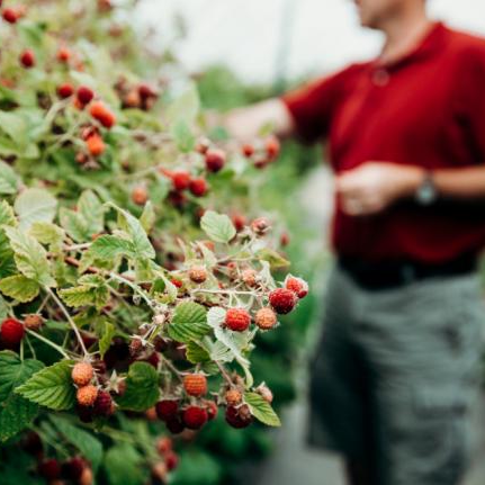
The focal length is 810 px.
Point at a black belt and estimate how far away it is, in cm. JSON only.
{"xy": [403, 270], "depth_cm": 183.7}
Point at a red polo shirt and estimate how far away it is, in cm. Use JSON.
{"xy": [420, 132], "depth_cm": 176.3}
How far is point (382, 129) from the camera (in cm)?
179.0
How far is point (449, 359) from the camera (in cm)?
187.3
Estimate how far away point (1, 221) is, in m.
0.99
